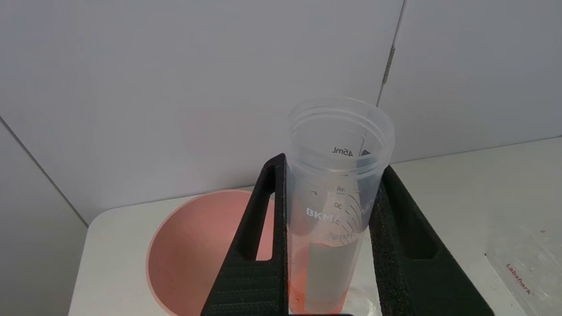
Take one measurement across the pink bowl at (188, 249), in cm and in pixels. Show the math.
True size ≈ 13.0 cm
Edges: (165, 310), (210, 193)
Size in the image = sqrt((210 - 165)^2 + (310 - 193)^2) = 125 px
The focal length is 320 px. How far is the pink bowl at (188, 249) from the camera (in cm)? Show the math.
Distance = focal length * true size / size in the image = 320 * 13.0 / 125 = 33.3 cm
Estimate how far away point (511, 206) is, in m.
0.460
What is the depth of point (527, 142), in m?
0.558
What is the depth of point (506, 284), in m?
0.376
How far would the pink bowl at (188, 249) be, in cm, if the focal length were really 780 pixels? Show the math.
Distance = focal length * true size / size in the image = 780 * 13.0 / 125 = 81.1 cm
